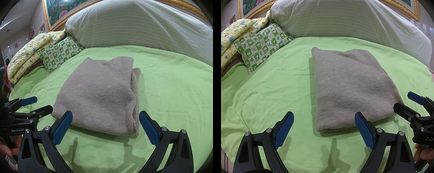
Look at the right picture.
**Question:** Is the folded grey sweater at pixel (351, 90) nearer to the camera than the green checked cushion at pixel (261, 45), or the other way round? Tell me briefly.
**Answer:** I'd say the folded grey sweater.

**Question:** So which is further, point (307, 51) or the green bedsheet at pixel (270, 93)? Tell me briefly.
**Answer:** I'd go with point (307, 51).

**Question:** How much further from the camera does point (333, 22) appear to be than point (359, 60)? Report lengths in centimeters. Tell me briefly.
**Answer:** Something like 17.5 centimeters.

**Question:** Which one is more in the foreground, point (277, 104) or point (374, 117)? Tell me briefly.
**Answer:** Point (374, 117).

**Question:** Give me the depth of point (380, 78). Report lengths in centimeters. Tell me briefly.
**Answer:** 17.5 centimeters from the camera.

**Question:** Kindly provide the distance between the folded grey sweater at pixel (351, 90) and the green checked cushion at pixel (261, 45). Report lengths in centimeters. Tell me briefly.
**Answer:** Around 53.0 centimeters, point to point.

**Question:** Camera-to-point (320, 164) range? Report lengths in centimeters. Tell me briefly.
**Answer:** 12.0 centimeters, roughly.

**Question:** How far would I have to move to get from the green bedsheet at pixel (270, 93) to point (380, 78) in a straight line? Report lengths in centimeters. Tell me briefly.
**Answer:** ~31.7 centimeters

